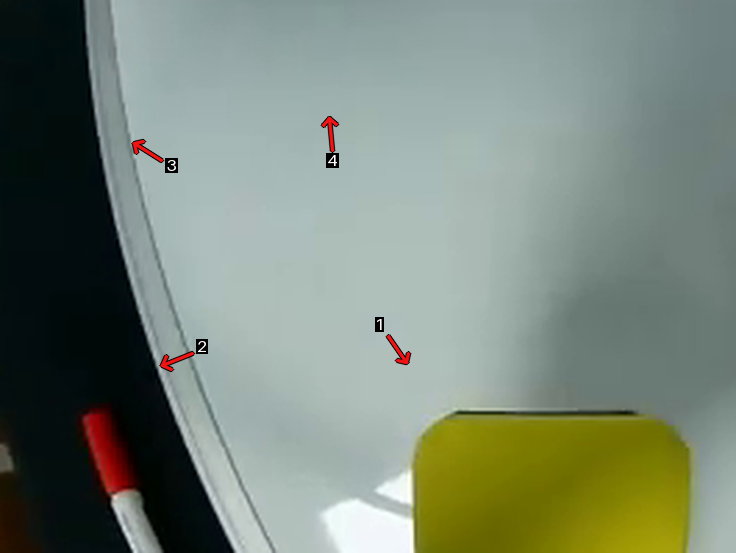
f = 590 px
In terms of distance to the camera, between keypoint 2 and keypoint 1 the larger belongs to keypoint 2.
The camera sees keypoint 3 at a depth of 25.3 centimeters.
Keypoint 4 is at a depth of 22.4 centimeters.
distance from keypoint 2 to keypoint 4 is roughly 11.8 centimeters
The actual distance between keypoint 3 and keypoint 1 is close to 16.3 centimeters.
